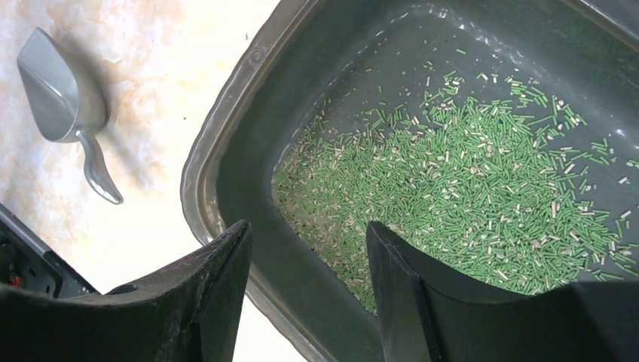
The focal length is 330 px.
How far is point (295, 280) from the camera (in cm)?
24.1
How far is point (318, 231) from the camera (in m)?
0.281
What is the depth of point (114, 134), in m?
0.368
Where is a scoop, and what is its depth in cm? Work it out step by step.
Location: (65, 98)
Edge pixels: (39, 129), (105, 106)
Apparent size = sqrt((105 - 39)**2 + (129 - 106)**2) = 70 px
Real size ~ 7.7 cm
Depth = focal length * real size / apparent size = 330 * 7.7 / 70 = 36.3 cm
